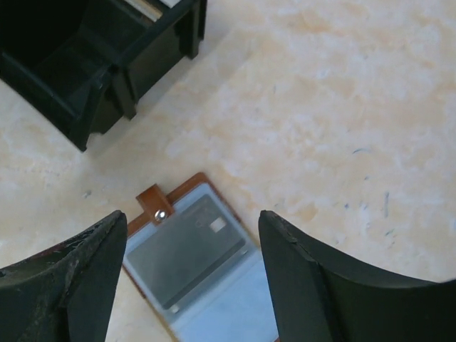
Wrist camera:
remaining TCP advance to the dark grey credit card @ 197,240 ... 4.2 cm
